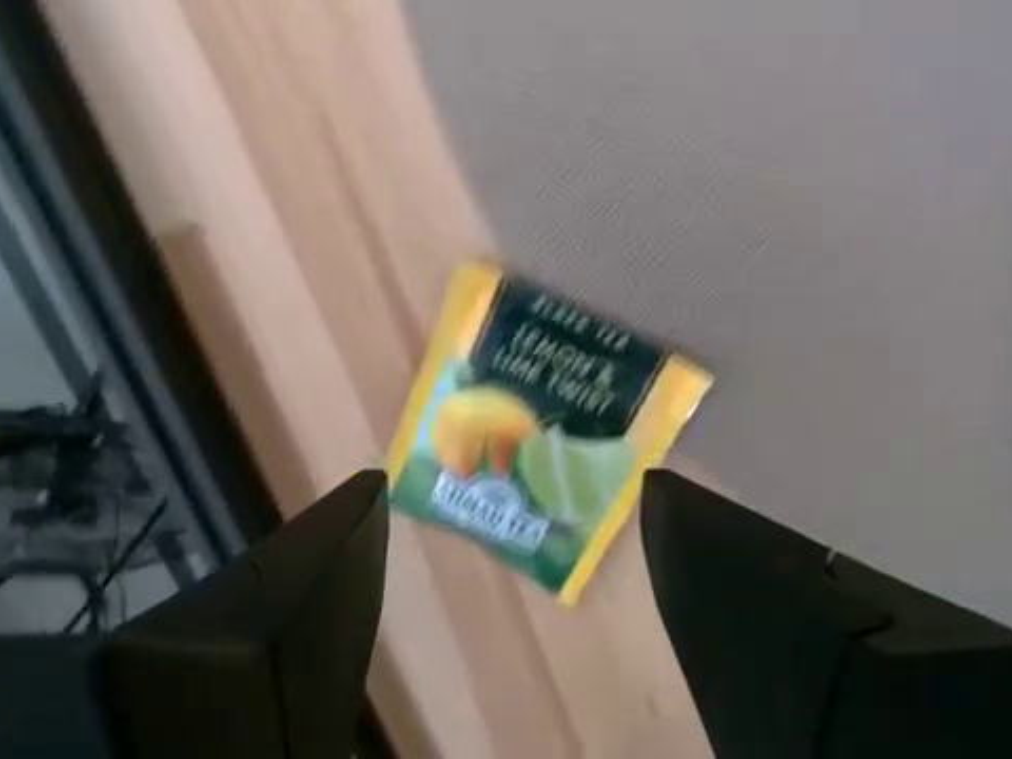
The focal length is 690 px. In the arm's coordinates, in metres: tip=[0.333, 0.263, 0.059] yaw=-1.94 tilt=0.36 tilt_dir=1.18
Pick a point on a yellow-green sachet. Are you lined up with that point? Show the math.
Yellow-green sachet: at (547, 431)
Where the gripper would land: (594, 379)
Gap right in the picture ≈ -0.012 m
Gap up in the picture ≈ -0.016 m
Picture right, in the arm's axes = (cos(yaw), sin(yaw)) = (cos(-1.94), sin(-1.94)) = (-0.361, -0.933)
Picture up, in the arm's axes = (-sin(yaw), cos(yaw)) = (0.933, -0.361)
Move = gap right * picture right + gap up * picture up = -0.012 * (-0.361, -0.933) + (-0.016) * (0.933, -0.361) = (-0.011, 0.017) m
New position = tip + move = (0.333, 0.263) + (-0.011, 0.017) = (0.322, 0.280) m
Length of the move = sqrt((-0.011)^2 + 0.017^2) = 0.02025 m
Lined up (within 0.02 m)? 0.02025 >= 0.02, so no
